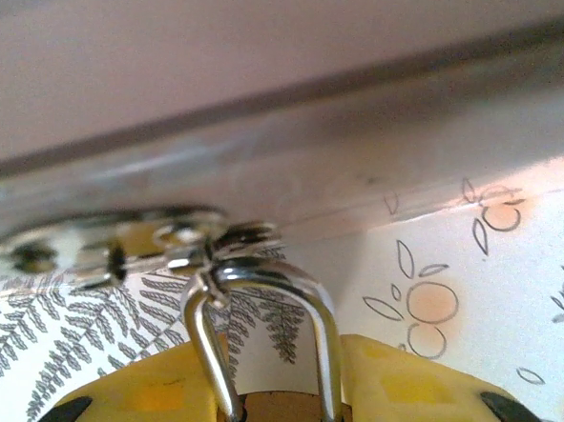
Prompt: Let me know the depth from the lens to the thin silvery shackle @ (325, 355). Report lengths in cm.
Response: 7.5

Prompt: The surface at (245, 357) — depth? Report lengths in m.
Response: 0.104

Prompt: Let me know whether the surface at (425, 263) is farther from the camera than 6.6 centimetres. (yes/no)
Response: Yes

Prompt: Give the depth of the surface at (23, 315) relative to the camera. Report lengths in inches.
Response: 4.7

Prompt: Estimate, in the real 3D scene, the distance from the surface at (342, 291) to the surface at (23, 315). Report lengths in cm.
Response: 10.4

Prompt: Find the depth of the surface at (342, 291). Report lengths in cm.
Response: 10.2

